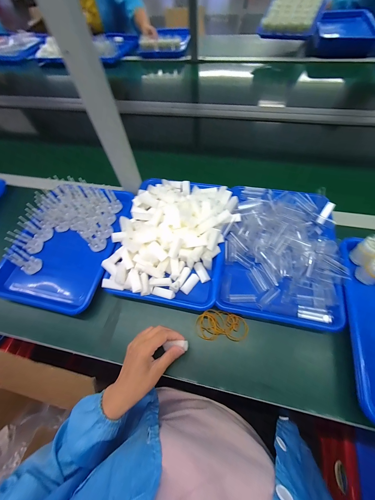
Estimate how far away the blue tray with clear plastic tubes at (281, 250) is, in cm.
44.8
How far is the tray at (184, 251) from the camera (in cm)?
47.3
